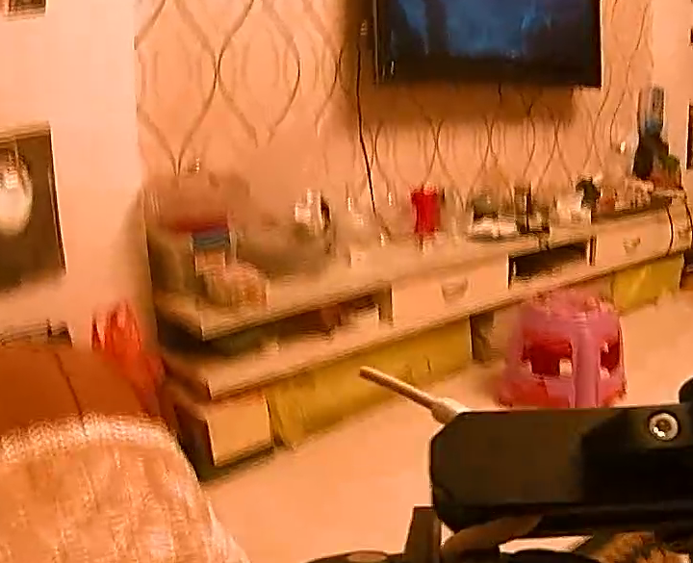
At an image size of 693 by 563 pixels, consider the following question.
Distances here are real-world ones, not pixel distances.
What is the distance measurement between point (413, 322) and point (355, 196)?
1.455 ft

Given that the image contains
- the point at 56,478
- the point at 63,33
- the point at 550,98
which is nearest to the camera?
the point at 56,478

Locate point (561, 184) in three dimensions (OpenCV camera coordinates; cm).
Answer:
(82.3, -38.7, 267.0)

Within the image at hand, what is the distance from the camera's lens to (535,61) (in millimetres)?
2334

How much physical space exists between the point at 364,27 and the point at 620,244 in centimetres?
120.1

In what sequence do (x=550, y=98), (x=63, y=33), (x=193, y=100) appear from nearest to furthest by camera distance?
1. (x=63, y=33)
2. (x=193, y=100)
3. (x=550, y=98)

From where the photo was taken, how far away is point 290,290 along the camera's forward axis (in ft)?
5.632

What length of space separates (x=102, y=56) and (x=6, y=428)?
117.2 cm

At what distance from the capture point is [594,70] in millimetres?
2522

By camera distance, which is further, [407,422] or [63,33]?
[407,422]

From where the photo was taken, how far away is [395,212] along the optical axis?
2204 millimetres

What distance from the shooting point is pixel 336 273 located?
1827mm

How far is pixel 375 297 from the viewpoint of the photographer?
74.52 inches

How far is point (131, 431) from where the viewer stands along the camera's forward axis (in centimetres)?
70.0

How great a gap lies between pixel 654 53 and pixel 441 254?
171.6cm

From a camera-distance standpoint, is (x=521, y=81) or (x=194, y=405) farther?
(x=521, y=81)

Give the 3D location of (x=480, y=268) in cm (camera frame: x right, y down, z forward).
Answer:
(38.7, -4.1, 204.9)

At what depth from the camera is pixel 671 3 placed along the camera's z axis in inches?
115.23

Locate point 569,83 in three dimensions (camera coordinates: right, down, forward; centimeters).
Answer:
(78.7, -73.5, 244.4)

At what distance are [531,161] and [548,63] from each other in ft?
1.238

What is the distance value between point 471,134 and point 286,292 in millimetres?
1011

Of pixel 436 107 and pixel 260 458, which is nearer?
pixel 260 458

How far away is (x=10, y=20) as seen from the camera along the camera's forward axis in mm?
1434
